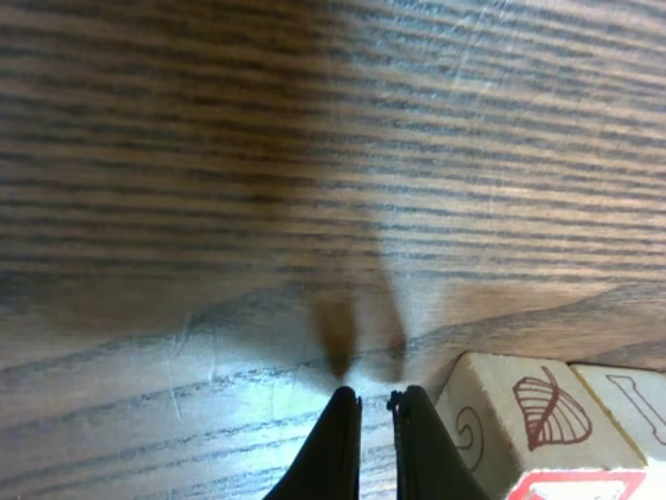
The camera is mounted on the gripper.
Looking through the camera, the spot at pixel [269, 306] is about 8.7 cm away.
The camera depth at the spot at pixel [243, 307] is 8.7 cm.
The photo places the spot at pixel [50, 259] at a depth of 7.8 cm.
Seen from the camera, the spot at pixel [165, 107] lies at a depth of 6.8 cm.
The spot at pixel [63, 311] lies at roughly 8.3 cm from the camera.
The direct distance between the spot at pixel [63, 311] and the spot at pixel [269, 306] works out to 3.6 cm.
The segment joining the spot at pixel [243, 307] and the spot at pixel [165, 107] has a length of 3.8 cm.
The estimated distance from the spot at pixel [50, 259] to the spot at pixel [307, 61] is 5.3 cm.
